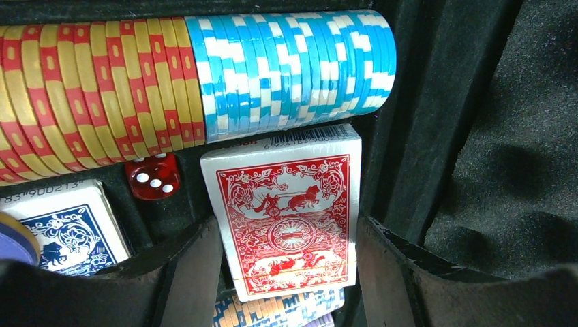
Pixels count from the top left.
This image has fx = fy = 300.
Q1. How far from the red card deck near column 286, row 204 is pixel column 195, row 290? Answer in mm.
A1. My estimate is 49 millimeters.

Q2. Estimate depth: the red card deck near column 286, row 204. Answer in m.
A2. Its depth is about 0.128 meters.

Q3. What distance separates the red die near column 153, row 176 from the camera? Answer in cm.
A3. Maybe 11.1 centimeters.

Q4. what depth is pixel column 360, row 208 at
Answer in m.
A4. It's 0.157 meters away.

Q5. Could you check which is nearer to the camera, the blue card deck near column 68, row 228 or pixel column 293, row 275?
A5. It's the blue card deck near column 68, row 228.

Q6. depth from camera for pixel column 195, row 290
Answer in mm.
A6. I'd say 96 millimeters.

